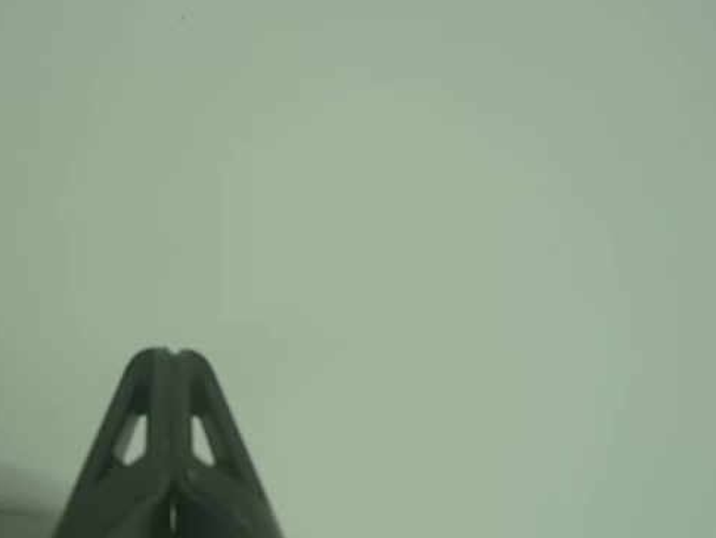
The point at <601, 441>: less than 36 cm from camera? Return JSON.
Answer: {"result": false}
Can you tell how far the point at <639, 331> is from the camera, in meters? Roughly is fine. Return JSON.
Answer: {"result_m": 0.57}
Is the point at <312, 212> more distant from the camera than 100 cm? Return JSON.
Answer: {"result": false}
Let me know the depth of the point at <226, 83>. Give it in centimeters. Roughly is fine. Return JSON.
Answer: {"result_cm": 48}
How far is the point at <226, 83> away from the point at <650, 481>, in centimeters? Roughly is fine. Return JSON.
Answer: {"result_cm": 46}
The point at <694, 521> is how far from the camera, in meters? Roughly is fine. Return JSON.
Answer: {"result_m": 0.66}
